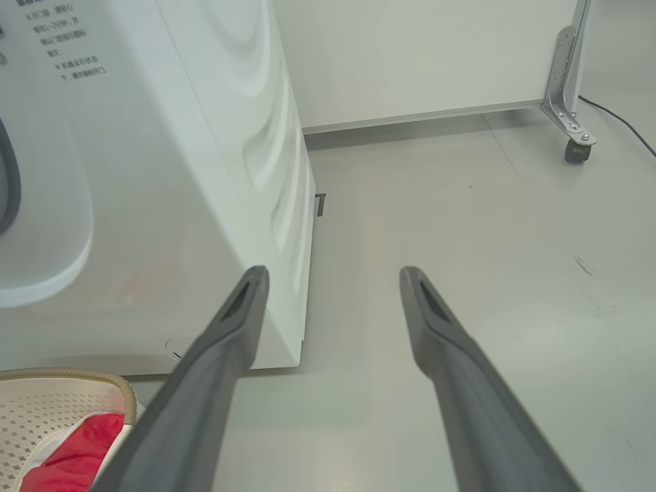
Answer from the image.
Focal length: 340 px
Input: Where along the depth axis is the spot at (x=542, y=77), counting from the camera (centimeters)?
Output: 74.0
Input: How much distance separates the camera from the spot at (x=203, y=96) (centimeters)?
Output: 24.1
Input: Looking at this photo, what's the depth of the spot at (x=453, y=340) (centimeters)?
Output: 7.6
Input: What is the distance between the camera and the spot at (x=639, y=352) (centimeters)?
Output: 42.1
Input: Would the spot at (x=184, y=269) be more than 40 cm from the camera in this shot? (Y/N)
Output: N
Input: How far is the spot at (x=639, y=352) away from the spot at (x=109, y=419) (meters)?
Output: 0.653
